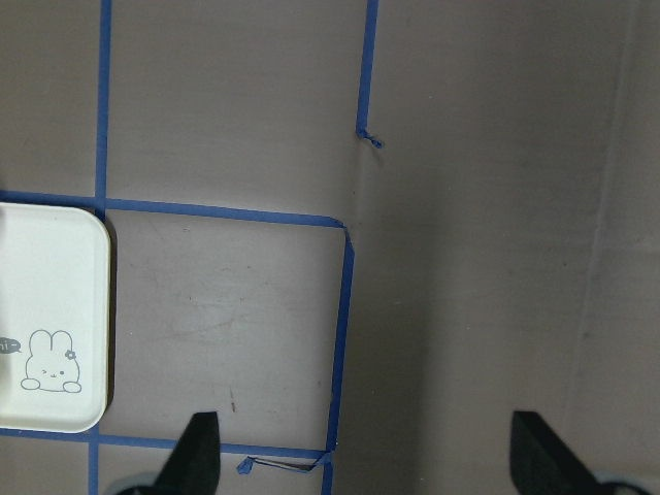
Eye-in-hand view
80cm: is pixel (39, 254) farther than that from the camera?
no

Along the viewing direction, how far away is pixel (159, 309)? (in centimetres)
47.0

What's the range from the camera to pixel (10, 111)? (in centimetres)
44.4

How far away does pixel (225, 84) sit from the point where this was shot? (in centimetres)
44.3

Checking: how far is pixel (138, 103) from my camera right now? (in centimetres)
44.5

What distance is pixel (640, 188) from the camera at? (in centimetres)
46.2

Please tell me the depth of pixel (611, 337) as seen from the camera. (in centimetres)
48.1

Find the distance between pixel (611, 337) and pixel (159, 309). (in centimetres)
45.2

